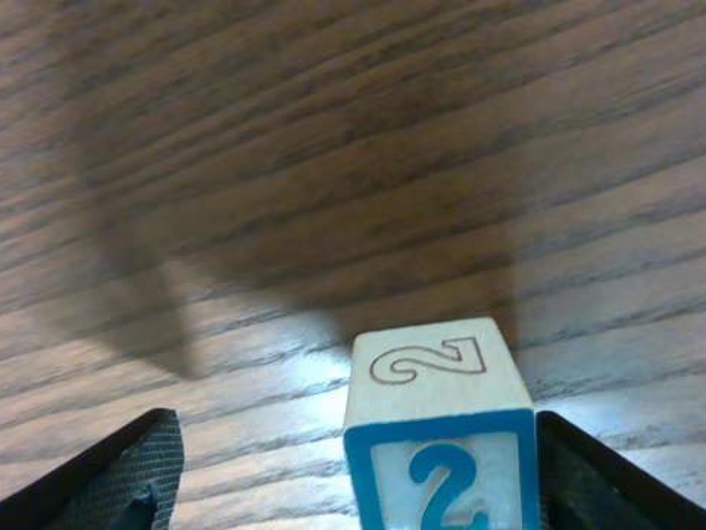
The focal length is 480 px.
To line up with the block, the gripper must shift right.
